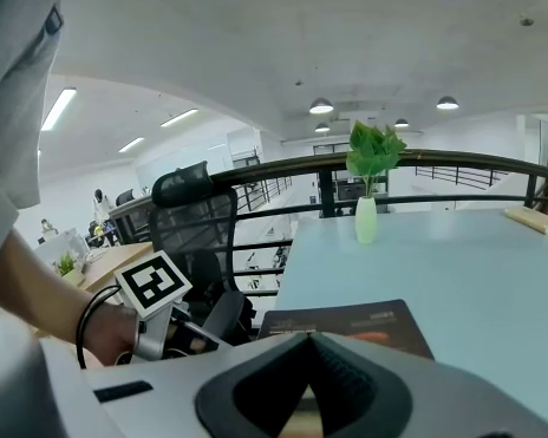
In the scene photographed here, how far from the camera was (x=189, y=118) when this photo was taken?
4.900m

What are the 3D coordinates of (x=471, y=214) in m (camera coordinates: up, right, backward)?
(0.058, 0.814, -0.474)

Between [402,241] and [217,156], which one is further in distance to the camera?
[217,156]

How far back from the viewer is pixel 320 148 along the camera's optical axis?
22.230 feet

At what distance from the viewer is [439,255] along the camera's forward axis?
300 mm

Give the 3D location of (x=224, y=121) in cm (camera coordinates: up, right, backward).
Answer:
(287.2, -149.0, -507.7)

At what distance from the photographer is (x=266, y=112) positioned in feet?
14.822

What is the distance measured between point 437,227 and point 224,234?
32.42 inches

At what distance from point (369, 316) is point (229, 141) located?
6193mm

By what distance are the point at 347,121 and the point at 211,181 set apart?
6.647m

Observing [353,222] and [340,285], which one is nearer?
[340,285]

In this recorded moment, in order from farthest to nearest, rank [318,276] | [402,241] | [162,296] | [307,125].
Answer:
[307,125]
[402,241]
[318,276]
[162,296]

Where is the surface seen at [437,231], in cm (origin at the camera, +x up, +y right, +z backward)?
(-2.3, 49.7, -40.7)

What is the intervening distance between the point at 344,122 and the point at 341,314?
7.092 m

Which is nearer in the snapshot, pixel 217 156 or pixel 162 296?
pixel 162 296

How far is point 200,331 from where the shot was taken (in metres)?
0.169

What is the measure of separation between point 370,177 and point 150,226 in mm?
1007

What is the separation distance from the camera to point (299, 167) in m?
0.789

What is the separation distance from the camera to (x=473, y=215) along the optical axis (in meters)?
0.460

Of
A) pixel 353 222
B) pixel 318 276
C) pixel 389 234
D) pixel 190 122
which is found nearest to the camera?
pixel 318 276

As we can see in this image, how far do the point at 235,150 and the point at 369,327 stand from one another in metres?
6.206

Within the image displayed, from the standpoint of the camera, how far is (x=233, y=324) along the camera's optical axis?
0.406 m

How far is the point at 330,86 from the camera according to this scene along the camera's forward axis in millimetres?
4105
